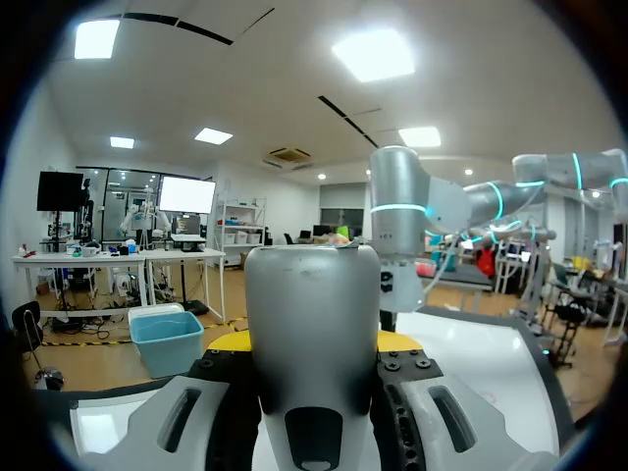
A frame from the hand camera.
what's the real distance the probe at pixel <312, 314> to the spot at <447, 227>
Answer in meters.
0.362 m
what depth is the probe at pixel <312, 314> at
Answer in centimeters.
6.3 cm
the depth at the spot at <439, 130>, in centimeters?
235.7 cm
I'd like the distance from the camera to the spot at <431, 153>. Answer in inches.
125.2 in
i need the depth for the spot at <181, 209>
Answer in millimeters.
1797 mm
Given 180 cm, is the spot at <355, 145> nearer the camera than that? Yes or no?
No
